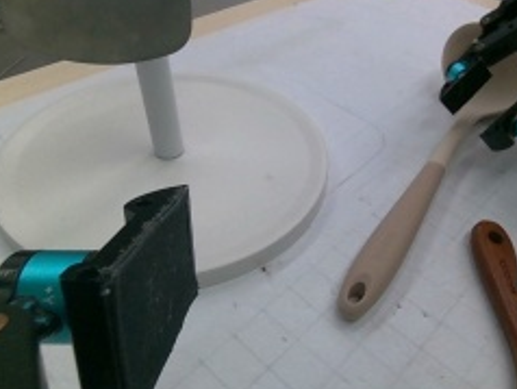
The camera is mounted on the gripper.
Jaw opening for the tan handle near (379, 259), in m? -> My estimate is 0.020 m.
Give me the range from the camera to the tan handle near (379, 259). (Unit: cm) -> About 25.2 cm from the camera.
